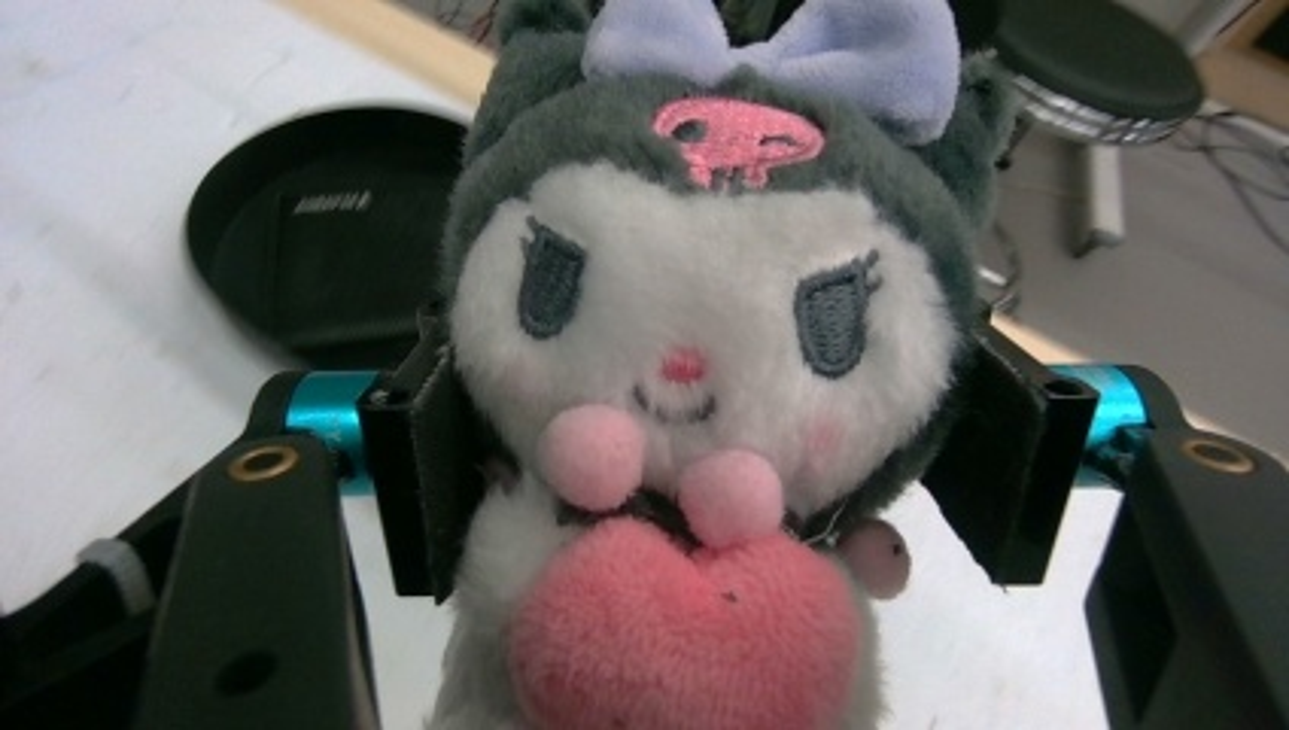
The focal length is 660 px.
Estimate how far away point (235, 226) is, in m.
0.318
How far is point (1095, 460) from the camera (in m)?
0.082
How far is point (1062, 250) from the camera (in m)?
1.421
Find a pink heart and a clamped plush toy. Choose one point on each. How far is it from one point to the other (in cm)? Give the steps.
Pink heart: at (670, 640), depth ~ 5.9 cm
Clamped plush toy: at (722, 199), depth ~ 7.4 cm
Difference in the image plane ~ 4.4 cm
Depth difference = 7.4 - 5.9 = 1.5 cm
Distance = sqrt(difference in the image plane**2 + depth difference**2) = sqrt(4.4**2 + 1.5**2) = 4.6 cm
